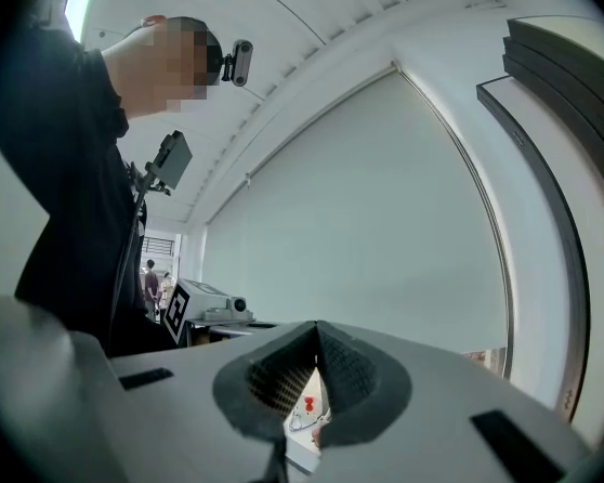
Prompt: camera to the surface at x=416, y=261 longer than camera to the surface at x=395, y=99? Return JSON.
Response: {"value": false}

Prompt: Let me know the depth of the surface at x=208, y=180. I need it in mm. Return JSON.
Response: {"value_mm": 2279}

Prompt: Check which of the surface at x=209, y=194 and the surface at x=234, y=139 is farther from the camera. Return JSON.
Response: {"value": "surface at x=209, y=194"}

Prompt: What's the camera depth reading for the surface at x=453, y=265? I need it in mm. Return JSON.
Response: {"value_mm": 509}

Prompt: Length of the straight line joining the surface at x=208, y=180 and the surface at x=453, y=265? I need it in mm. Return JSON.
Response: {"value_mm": 2905}

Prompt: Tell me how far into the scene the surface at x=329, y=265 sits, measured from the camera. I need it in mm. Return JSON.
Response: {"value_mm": 948}

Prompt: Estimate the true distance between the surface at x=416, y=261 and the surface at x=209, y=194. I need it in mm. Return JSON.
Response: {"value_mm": 2756}

